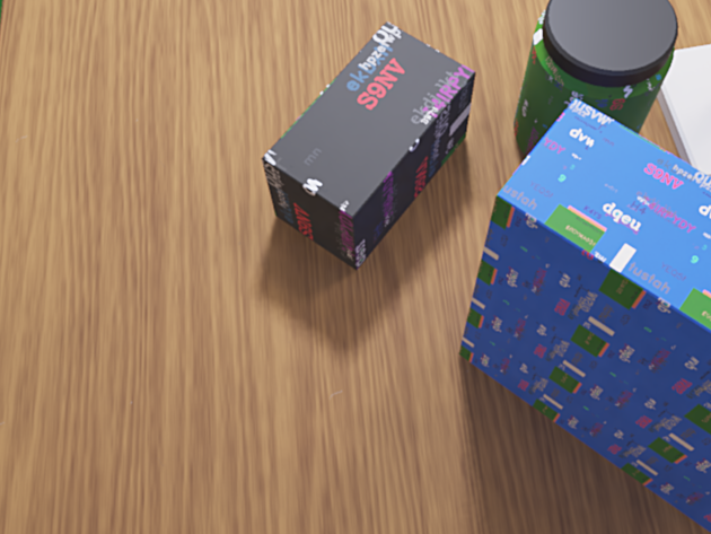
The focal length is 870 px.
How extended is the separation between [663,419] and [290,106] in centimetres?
33.7

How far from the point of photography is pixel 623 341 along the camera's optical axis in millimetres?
381

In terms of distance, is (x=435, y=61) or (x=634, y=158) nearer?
(x=634, y=158)

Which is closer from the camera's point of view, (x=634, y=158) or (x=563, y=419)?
(x=634, y=158)

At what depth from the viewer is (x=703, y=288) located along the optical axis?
0.336m

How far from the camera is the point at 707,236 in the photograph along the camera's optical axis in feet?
1.131

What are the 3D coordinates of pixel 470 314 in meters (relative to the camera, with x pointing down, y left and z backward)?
(0.026, -0.063, -0.475)

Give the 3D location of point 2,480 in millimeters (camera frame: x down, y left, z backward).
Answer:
(127, 209, -516)

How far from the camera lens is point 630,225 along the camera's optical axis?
1.141 feet

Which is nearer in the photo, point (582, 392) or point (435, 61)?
point (582, 392)

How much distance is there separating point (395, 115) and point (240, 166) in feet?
0.425

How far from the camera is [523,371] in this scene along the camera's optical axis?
0.489m

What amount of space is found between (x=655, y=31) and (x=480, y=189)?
151 mm

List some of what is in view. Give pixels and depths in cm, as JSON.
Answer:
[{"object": "jar", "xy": [595, 62], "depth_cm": 48.4}, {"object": "box", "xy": [369, 143], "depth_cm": 51.7}]

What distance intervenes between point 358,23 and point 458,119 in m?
0.137

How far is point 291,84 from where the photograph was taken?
0.628 metres

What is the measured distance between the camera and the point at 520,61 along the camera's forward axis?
0.629 metres

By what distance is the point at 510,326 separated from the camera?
451mm
